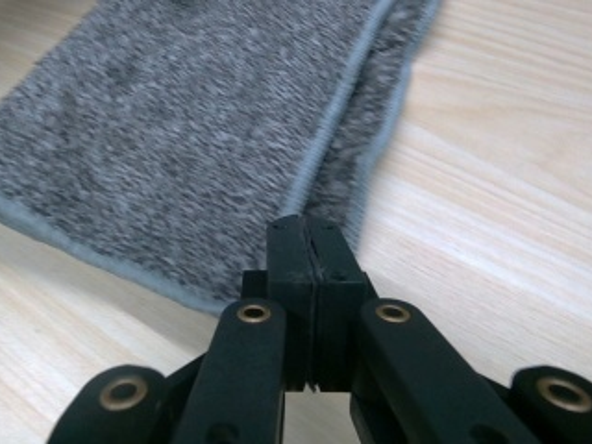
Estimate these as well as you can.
Question: The towel seen at (178,139): less than 20 cm from camera?
A. No
B. Yes
Answer: B

Question: How far does pixel (15,119) lie from the point of view of this shot?
A. 4 cm
B. 8 cm
C. 15 cm
Answer: C

Question: What's the straight distance from pixel (309,213) over to the towel seen at (178,139)?
A. 4 cm
B. 6 cm
C. 3 cm
D. 8 cm
Answer: B

Question: Where along the depth axis is pixel (150,84), counting from the camera?
A. 17 cm
B. 4 cm
C. 35 cm
D. 8 cm
Answer: A

Question: Between pixel (26,380) and pixel (322,98), how far is it?
A. 26 cm
B. 14 cm
Answer: B

Question: What's the camera depth reading for pixel (21,306)?
A. 3 cm
B. 1 cm
C. 6 cm
D. 13 cm
Answer: D

